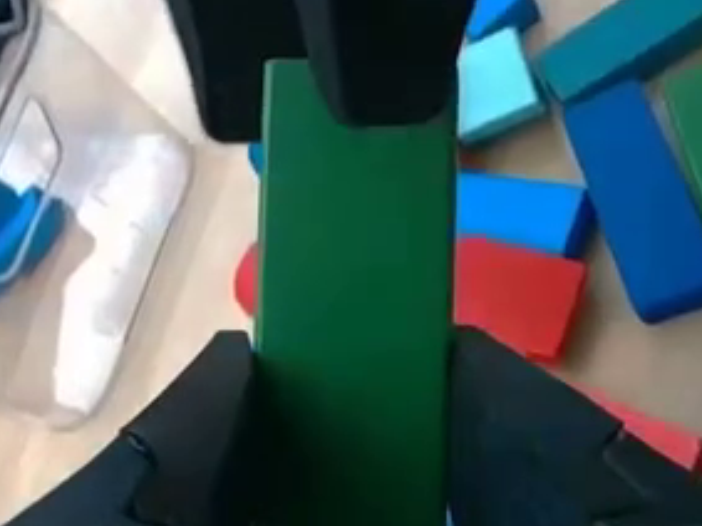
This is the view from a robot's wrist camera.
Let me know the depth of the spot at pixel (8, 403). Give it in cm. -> 30.2 cm.
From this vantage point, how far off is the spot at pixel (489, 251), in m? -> 0.243 m.
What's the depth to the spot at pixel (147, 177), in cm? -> 34.0 cm.
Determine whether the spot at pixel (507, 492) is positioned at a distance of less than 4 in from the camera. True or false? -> True.
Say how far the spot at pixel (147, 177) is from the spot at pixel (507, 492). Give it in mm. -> 292 mm.
